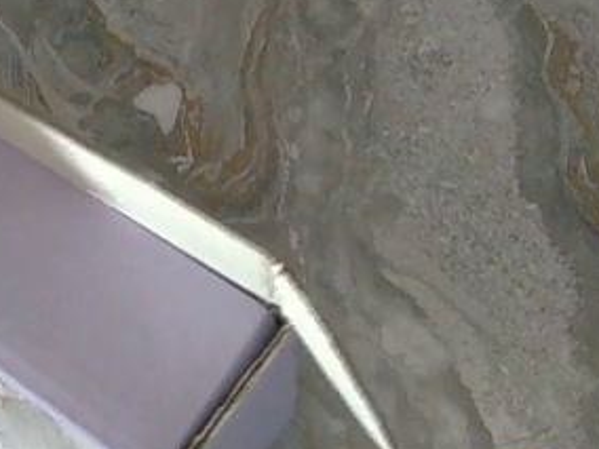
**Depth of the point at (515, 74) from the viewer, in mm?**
312 millimetres.

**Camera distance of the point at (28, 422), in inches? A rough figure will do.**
12 inches.

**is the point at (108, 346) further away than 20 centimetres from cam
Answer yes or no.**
No.

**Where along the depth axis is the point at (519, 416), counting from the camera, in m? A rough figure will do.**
0.28 metres.

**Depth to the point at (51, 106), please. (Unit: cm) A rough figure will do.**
33 centimetres.

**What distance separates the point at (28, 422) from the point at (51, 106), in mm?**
125 millimetres.

